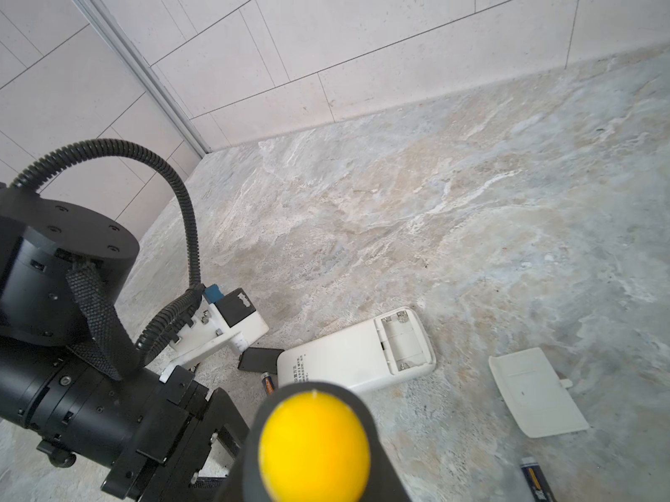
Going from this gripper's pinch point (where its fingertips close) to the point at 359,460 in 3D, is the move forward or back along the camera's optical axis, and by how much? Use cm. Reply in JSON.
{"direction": "back", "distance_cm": 3.4}

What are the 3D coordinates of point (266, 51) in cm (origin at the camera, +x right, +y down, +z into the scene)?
(-12.6, -33.0, 51.3)

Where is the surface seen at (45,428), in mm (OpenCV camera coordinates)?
(-166, 94, 137)

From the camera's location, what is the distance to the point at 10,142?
0.454 metres

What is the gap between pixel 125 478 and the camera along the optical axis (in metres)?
0.126

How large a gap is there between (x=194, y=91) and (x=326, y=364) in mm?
666

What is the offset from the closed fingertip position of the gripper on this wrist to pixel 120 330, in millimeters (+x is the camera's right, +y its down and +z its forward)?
(-105, -16, 49)

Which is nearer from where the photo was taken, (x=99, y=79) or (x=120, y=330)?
(x=120, y=330)

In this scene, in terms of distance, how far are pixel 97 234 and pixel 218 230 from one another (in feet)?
1.093

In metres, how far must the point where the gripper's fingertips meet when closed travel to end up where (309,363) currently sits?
0.159

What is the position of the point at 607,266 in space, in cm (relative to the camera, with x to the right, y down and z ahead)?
(19.7, 1.2, 23.0)

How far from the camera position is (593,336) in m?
0.206

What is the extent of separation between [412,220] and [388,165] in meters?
0.105

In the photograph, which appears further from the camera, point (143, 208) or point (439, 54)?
point (143, 208)

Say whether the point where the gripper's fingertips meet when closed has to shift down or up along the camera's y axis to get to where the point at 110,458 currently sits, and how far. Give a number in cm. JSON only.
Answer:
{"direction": "down", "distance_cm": 5.8}

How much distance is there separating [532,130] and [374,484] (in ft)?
1.249

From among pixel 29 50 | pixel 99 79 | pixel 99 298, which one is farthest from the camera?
pixel 99 79

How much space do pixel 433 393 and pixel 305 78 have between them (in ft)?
1.696

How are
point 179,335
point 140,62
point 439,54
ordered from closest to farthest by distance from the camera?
point 179,335
point 439,54
point 140,62

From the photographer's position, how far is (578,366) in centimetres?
19.8

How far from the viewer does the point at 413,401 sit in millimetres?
217

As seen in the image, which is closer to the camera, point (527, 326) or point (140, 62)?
point (527, 326)

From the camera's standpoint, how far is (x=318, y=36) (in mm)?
471

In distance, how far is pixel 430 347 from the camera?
22.7cm

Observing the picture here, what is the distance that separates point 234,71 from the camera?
563 millimetres

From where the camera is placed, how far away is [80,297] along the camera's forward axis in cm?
12.6

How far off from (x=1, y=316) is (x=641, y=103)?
1.684 ft
